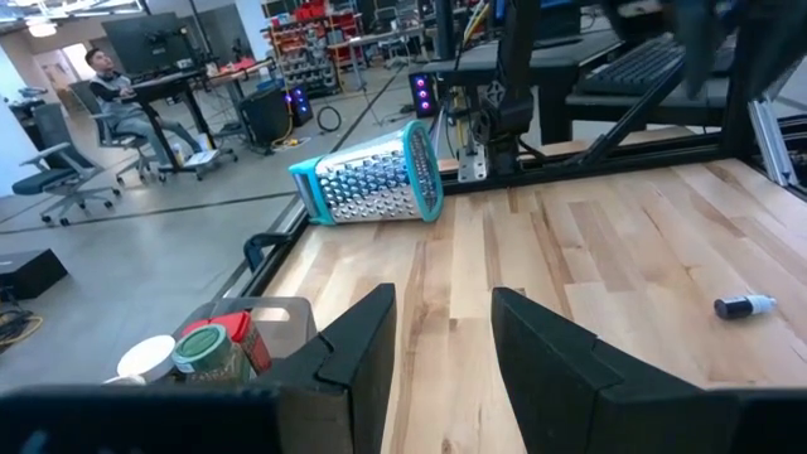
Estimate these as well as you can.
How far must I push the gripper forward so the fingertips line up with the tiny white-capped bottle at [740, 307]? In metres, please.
0.235

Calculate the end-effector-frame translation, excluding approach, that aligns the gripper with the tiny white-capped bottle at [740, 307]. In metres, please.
right: 0.300 and down: 0.140

